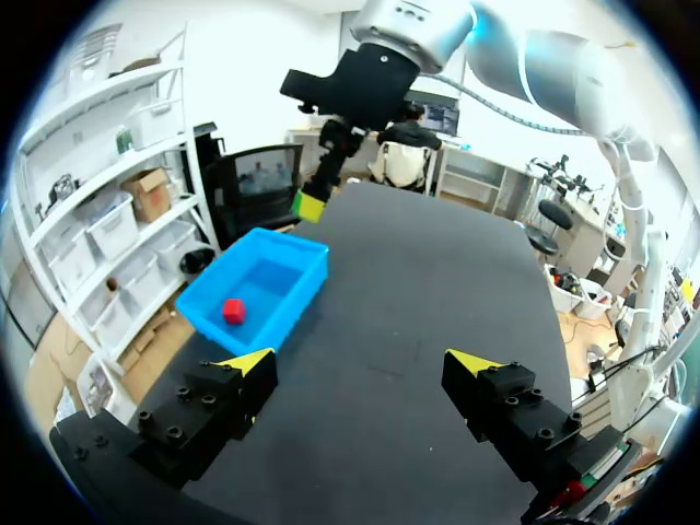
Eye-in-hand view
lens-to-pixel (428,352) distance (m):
0.327
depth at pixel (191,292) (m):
0.292
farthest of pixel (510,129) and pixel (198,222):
pixel (510,129)
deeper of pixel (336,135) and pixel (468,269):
pixel (468,269)
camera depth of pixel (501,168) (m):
2.309
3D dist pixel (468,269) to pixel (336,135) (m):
0.440
